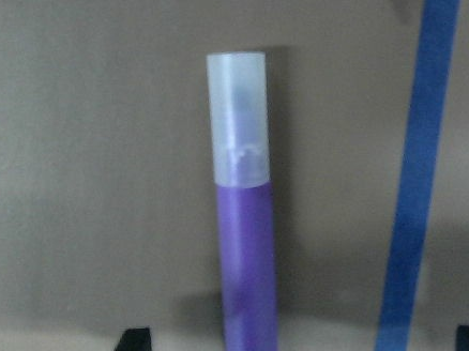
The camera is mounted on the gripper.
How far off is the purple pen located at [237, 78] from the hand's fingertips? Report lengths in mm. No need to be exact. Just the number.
86
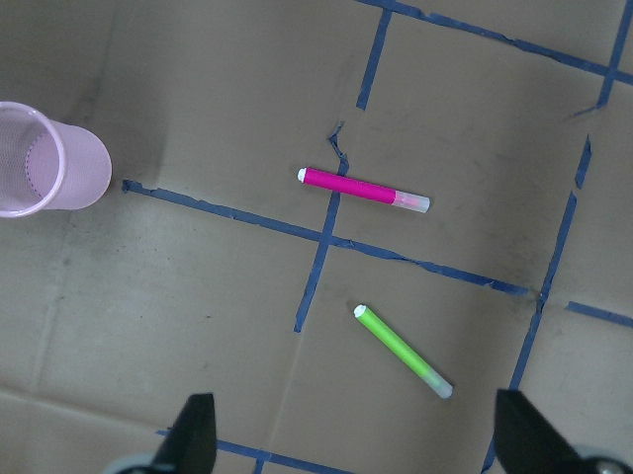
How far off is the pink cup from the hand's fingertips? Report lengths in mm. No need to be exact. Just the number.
423
